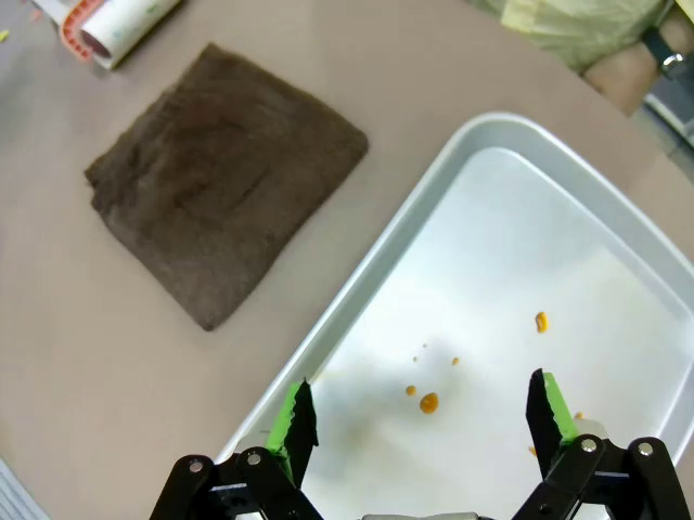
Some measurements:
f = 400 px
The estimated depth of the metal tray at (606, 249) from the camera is 24.9 cm.
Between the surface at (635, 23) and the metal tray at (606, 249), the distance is 24.2 cm.
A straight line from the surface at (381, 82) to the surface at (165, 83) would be 17.4 cm long.
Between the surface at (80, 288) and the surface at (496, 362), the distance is 29.8 cm.
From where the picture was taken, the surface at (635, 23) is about 24.7 cm away.
